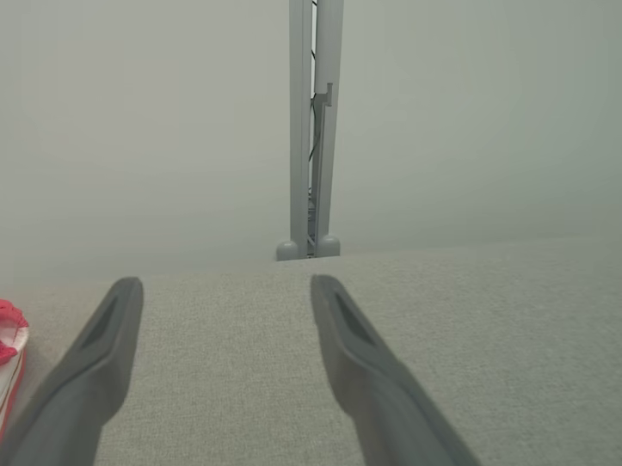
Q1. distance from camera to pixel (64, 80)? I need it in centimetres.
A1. About 57.4 centimetres.

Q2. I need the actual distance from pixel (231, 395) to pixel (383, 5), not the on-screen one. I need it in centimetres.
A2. Roughly 56.8 centimetres in a straight line.

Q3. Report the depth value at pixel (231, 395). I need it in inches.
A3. Roughly 11.3 inches.

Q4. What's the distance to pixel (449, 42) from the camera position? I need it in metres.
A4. Estimated at 0.666 metres.

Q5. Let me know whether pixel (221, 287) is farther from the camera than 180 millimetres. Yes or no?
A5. yes

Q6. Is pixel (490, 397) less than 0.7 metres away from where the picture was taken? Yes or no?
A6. yes

